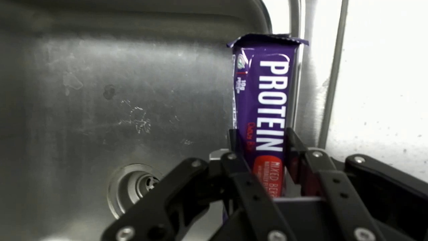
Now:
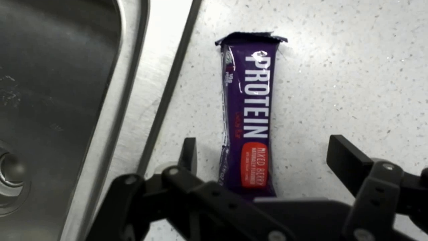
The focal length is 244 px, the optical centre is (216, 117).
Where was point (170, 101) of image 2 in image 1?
[337, 78]
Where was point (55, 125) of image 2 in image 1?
[184, 140]
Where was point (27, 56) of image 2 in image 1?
[149, 85]
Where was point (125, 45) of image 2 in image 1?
hidden
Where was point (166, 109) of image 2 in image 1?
[335, 87]
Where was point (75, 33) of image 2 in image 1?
[185, 53]
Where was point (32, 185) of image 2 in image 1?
hidden
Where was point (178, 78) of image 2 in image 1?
[341, 53]
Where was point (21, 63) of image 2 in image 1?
[145, 93]
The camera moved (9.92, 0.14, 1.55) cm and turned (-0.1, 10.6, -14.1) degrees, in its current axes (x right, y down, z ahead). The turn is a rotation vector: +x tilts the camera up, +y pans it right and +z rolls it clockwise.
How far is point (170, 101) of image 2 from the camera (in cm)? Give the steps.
Match in image 1: (337, 78)
Lens distortion: small
Without the rotation = (337, 78) rotated by (0.1, -10.6, 14.1) degrees = (291, 104)
Shift in x = 291 − 170 = 121 px
Pixels from centre = 291 − 216 = 75 px
Depth = (focal length × move right − pixels from centre × move ahead) ÷ shift = (244 × 9.92 − 75 × 1.55) ÷ 121 = (2420.48 − 116.25) ÷ 121 = 2304.23 ÷ 121 = 19.0 cm
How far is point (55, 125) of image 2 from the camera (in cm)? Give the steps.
Match in image 1: (184, 140)
Lens distortion: small
Without the rotation = (184, 140) rotated by (0.1, -10.6, 14.1) degrees = (132, 126)
Shift in x = 132 − 55 = 77 px
Pixels from centre = 132 − 216 = -84 px
Depth = (focal length × move right − pixels from centre × move ahead) ÷ shift = (244 × 9.92 − (-84) × 1.55) ÷ 77 = (2420.48 − (-130.2)) ÷ 77 = 2550.68 ÷ 77 = 33.1 cm
